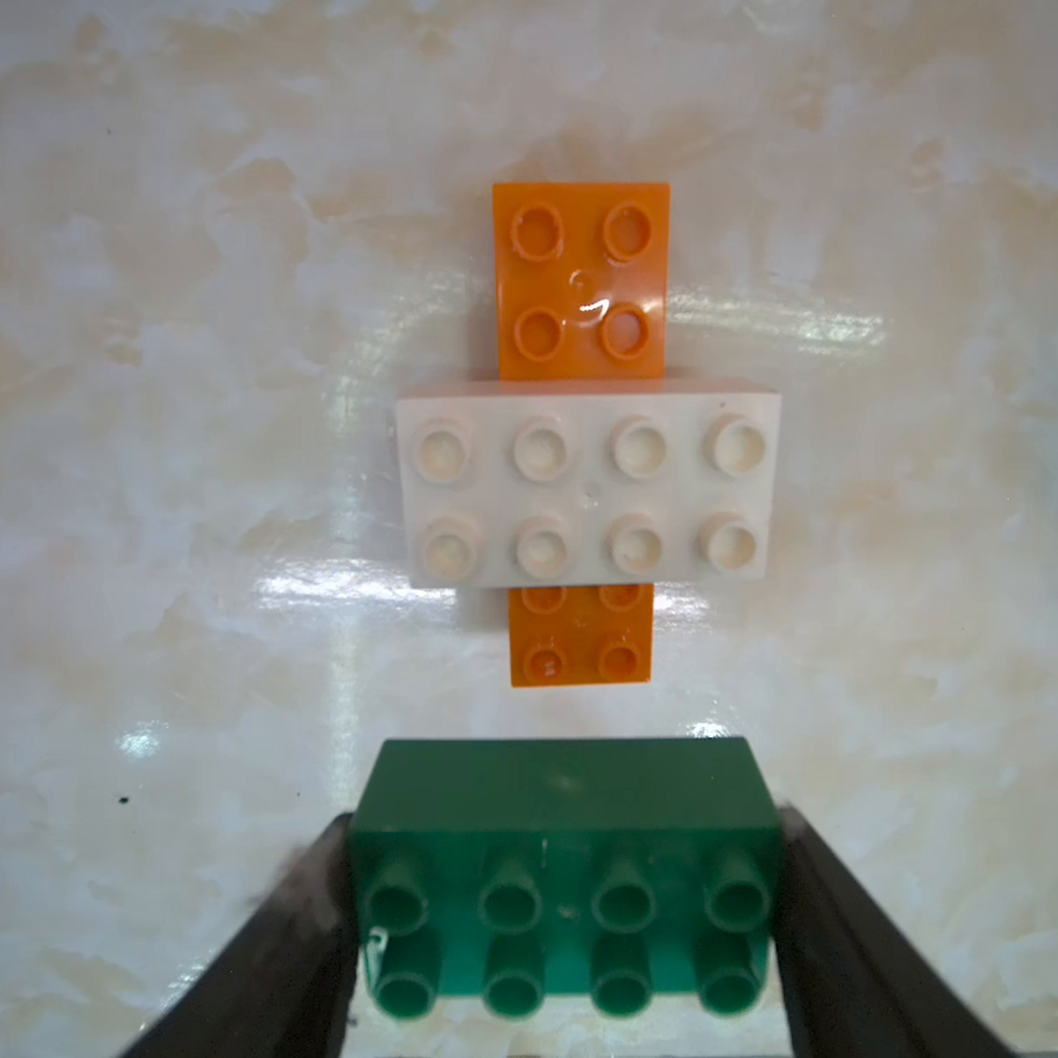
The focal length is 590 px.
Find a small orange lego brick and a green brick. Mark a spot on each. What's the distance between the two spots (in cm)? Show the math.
Small orange lego brick: at (582, 633), depth ≈ 12.6 cm
Green brick: at (558, 865), depth ≈ 7.6 cm
Difference in the image plane ≈ 1.9 cm
Depth difference = 12.6 - 7.6 = 5.0 cm
Distance = √(difference in the image plane² + depth difference²) = √(1.9² + 5.0²) = 5.3 cm
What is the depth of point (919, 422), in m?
0.141
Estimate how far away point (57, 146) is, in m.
0.115
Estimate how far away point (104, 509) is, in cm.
13.5
